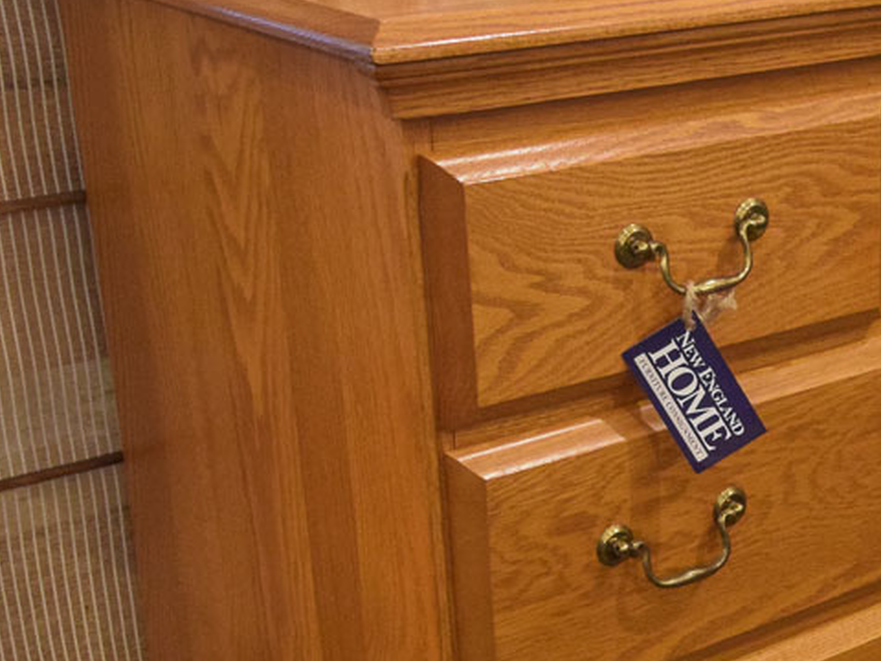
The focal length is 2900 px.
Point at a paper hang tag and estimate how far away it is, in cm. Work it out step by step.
Position in the image: (694, 393)
Edges: (652, 333), (733, 452)
Apparent span = √((733 − 652)² + (452 − 333)²) = 144 px
Physical span ≈ 9.9 cm
Distance = focal length × physical span ÷ apparent span = 2900 × 9.9 ÷ 144 = 199.4 cm
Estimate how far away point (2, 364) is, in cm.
222.8
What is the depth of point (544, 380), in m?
1.952
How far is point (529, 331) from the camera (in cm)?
193.1
